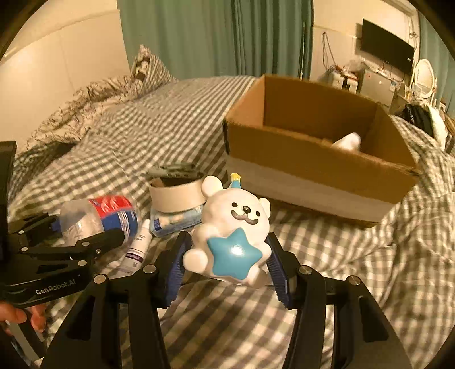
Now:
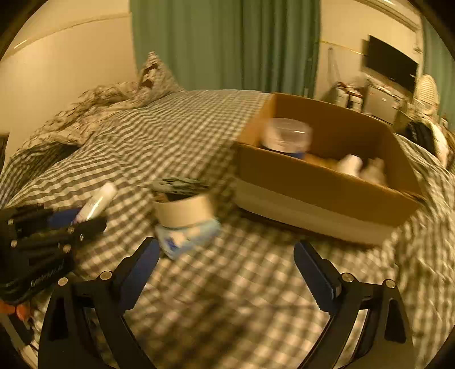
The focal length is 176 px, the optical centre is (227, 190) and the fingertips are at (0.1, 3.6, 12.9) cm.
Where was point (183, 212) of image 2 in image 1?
[178, 197]
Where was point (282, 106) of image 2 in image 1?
[270, 87]
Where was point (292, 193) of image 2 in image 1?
[283, 168]
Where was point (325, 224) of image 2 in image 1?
[319, 200]
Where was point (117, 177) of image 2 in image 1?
[114, 168]
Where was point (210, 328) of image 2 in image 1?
[205, 307]
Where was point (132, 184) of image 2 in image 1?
[128, 174]
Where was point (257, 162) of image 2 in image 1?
[247, 139]
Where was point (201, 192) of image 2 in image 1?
[195, 175]
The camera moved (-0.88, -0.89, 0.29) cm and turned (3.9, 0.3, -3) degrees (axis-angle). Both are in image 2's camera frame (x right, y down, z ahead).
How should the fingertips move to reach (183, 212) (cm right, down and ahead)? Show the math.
Match in image 1: (178, 197)
Lens distortion: small
Without the rotation = (178, 197) rotated by (-3.9, -0.3, 3) degrees = (176, 206)
Disparity in x = 176 - 183 = -7 px, too small to triangulate
Depth by eye ≈ 18.9 cm
Right of the camera ≈ -4.9 cm
Down from the camera ≈ 2.5 cm
Offset = (right, down, depth) - fingertips = (-4.9, 2.5, 18.9) - (0.1, 3.6, 12.9) = (-5.0, -1.1, 6.0) cm
If I closed now, would that point be between the fingertips? no
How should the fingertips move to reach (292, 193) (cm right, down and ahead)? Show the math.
Match in image 1: (283, 168)
Lens distortion: too large to triangulate
Depth by eye ≈ 15.7 cm
Right of the camera ≈ 6.1 cm
Down from the camera ≈ 0.3 cm
Offset = (right, down, depth) - fingertips = (6.1, 0.3, 15.7) - (0.1, 3.6, 12.9) = (6.0, -3.3, 2.8) cm
If I closed now, would that point be between the fingertips? no
